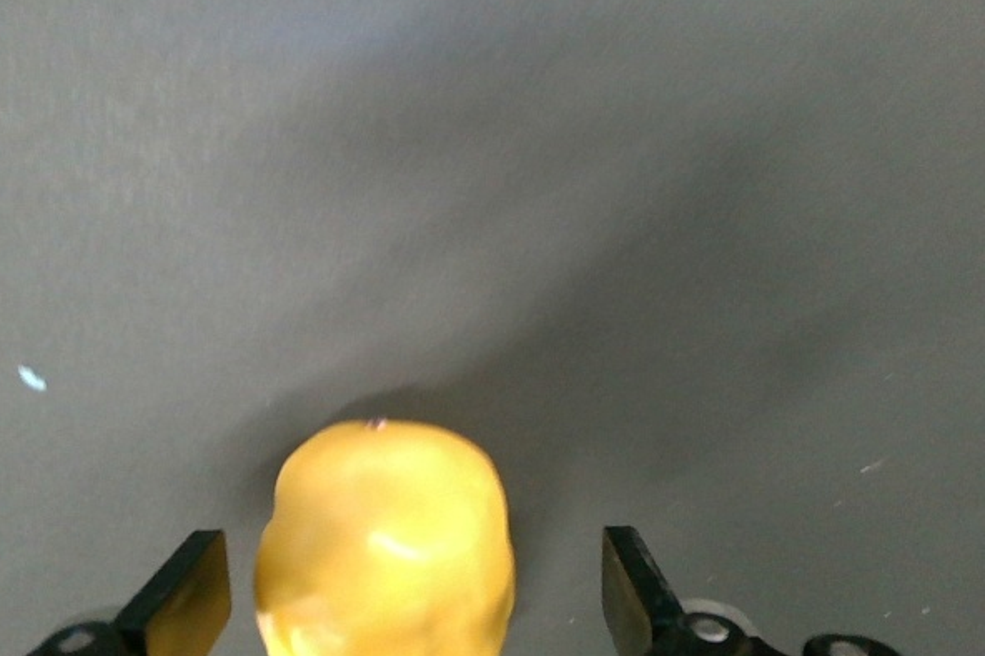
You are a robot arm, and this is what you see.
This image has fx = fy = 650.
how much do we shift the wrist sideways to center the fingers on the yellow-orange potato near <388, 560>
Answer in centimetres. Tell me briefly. Approximately 0.4 centimeters left.
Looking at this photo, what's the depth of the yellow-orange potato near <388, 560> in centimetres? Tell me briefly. Maybe 13.8 centimeters.
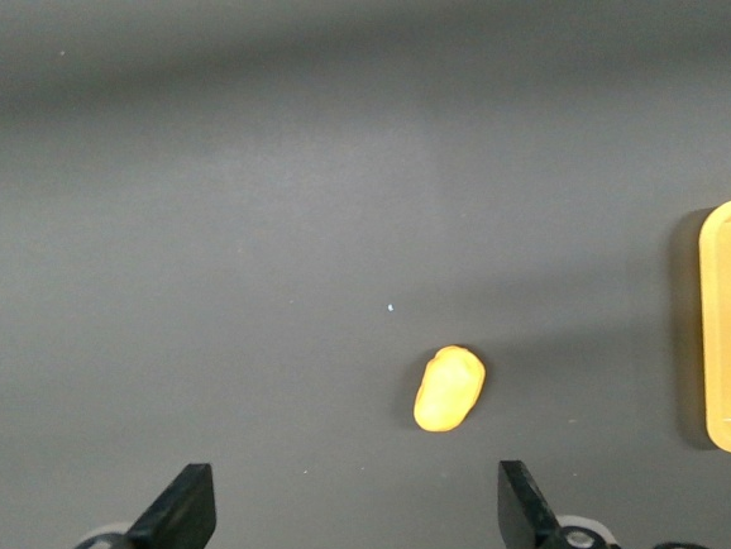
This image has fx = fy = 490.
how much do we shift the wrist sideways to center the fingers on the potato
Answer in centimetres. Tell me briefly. Approximately 7.1 centimeters right.
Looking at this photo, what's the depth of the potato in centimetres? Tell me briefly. Maybe 49.1 centimeters.
